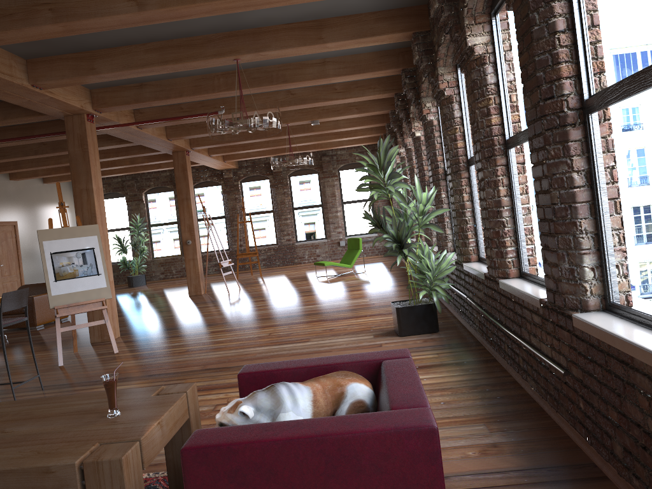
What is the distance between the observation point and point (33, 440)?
2.27 meters

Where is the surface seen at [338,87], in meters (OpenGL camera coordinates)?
(0.19, 2.05, -8.84)

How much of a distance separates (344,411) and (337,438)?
21.8 inches

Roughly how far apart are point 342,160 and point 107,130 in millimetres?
8659

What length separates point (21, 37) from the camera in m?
4.76

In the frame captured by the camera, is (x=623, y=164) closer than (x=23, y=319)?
Yes

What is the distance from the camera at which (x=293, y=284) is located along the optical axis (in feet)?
39.2

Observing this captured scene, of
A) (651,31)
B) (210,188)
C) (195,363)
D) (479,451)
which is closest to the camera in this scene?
(651,31)

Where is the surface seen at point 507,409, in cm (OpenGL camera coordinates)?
(112, -118, -349)

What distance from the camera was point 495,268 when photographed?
441 centimetres

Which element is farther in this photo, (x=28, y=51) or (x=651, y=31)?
(x=28, y=51)

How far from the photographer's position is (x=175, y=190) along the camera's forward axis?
16872mm

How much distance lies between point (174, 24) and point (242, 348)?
3440 mm

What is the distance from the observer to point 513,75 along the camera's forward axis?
398 centimetres

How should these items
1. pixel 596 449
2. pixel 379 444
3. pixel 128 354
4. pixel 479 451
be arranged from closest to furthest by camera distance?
pixel 379 444
pixel 596 449
pixel 479 451
pixel 128 354

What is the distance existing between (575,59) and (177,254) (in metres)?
15.5

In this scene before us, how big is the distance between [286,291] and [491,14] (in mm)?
7527

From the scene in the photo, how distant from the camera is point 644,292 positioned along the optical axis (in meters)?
2.42

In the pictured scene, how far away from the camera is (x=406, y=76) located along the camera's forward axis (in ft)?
24.1

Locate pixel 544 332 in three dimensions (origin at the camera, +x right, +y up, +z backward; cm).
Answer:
(128, -67, -331)

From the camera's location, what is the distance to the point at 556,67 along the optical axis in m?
2.83

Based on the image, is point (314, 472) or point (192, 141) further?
point (192, 141)

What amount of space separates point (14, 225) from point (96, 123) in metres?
7.05
